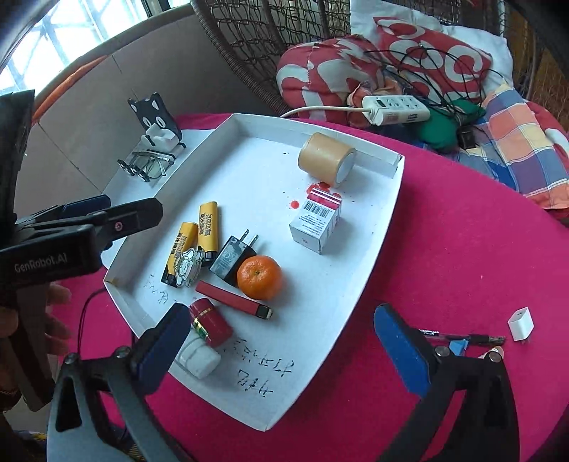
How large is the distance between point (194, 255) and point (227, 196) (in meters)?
0.09

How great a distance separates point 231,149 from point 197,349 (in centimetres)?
27.3

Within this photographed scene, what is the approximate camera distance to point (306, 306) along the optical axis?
0.641 feet

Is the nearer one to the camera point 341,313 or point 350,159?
point 341,313

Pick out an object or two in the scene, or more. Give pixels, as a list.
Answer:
- pen (462, 337)

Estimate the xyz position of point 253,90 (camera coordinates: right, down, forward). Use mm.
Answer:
(-50, -260, 314)

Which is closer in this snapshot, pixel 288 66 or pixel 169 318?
pixel 169 318

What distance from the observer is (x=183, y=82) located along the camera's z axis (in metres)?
0.40

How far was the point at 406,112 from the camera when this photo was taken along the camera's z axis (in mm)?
269

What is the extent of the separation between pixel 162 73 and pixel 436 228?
0.60 meters

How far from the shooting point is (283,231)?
23.2 centimetres

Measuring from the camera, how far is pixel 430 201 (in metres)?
0.22

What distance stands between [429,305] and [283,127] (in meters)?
0.28

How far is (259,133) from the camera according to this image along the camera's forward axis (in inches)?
11.74

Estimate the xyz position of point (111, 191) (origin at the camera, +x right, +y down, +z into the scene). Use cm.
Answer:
(-34.2, -9.6, 33.2)

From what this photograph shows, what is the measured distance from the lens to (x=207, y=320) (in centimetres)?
17.8

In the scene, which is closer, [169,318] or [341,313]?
[169,318]

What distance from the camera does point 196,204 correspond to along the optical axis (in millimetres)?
270
